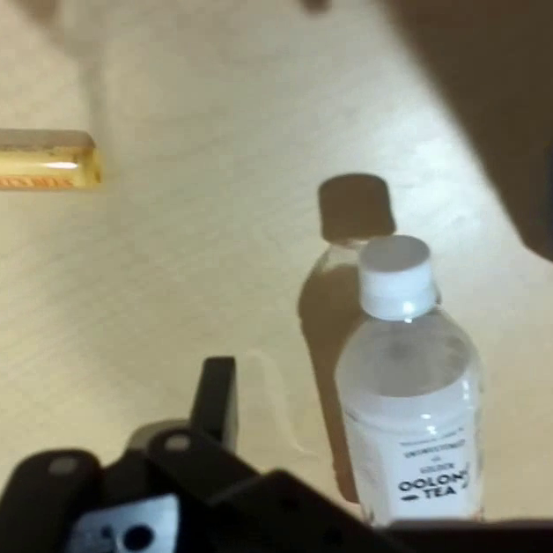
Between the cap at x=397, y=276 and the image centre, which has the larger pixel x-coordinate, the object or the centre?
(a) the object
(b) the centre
a
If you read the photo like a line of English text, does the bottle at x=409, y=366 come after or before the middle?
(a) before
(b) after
b
